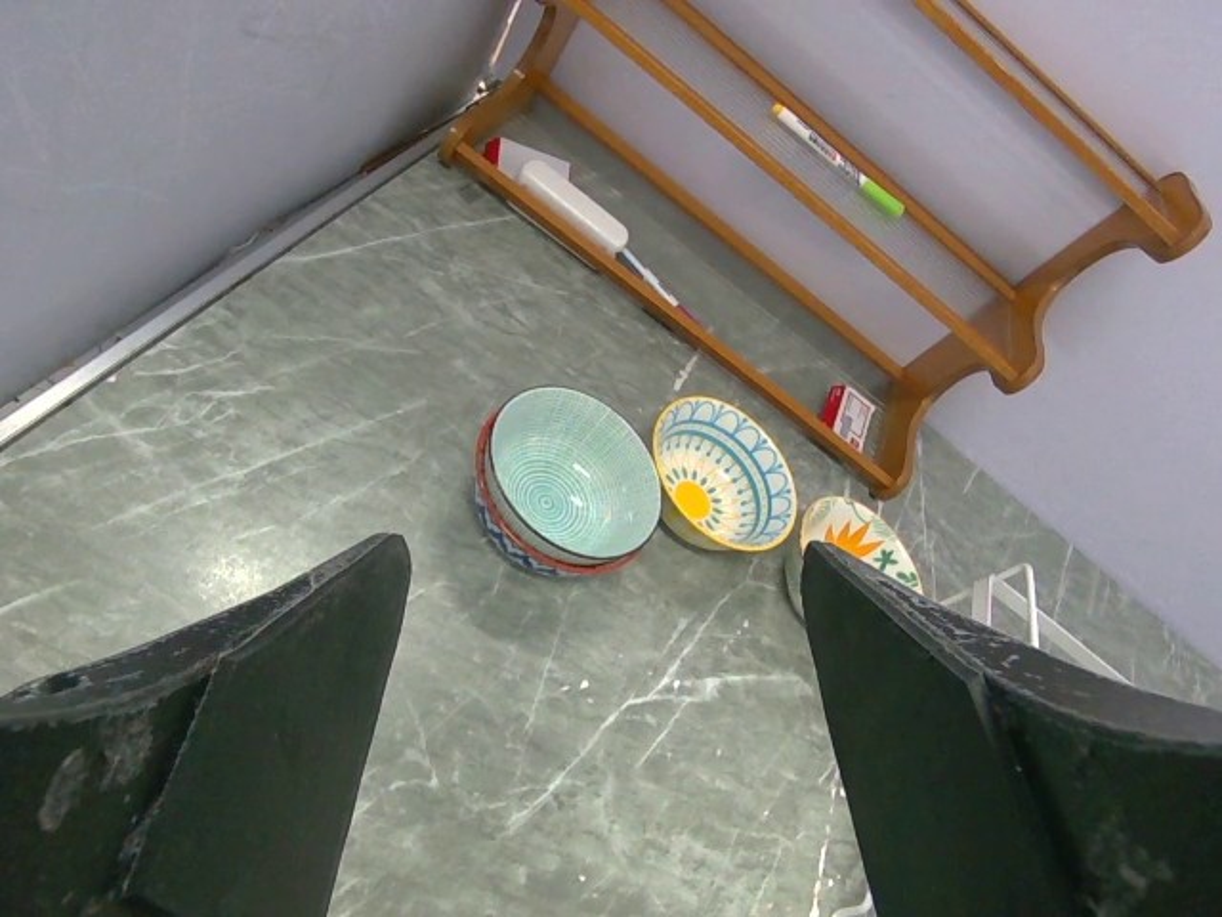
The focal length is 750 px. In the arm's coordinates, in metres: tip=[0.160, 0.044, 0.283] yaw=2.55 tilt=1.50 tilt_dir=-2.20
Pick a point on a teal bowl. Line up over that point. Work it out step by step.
Teal bowl: at (569, 480)
Spot straight below the gripper: (302, 798)
Offset right in the picture ≈ 0.104 m
Offset up in the picture ≈ 0.186 m
Picture right, in the arm's axes = (cos(yaw), sin(yaw)) = (cos(2.55), sin(2.55)) = (-0.830, 0.558)
Picture up, in the arm's axes = (-sin(yaw), cos(yaw)) = (-0.558, -0.830)
Move = offset right × picture right + offset up × picture up = 0.104 × (-0.830, 0.558) + 0.186 × (-0.558, -0.830) = (-0.190, -0.096) m
Goal = tip + move = (0.160, 0.044) + (-0.190, -0.096) = (-0.030, -0.052) m
Distance to move = √((-0.190)² + (-0.096)²) = 0.213 m
Lined up already (within 0.02 m)? 0.213 ≥ 0.02, so no
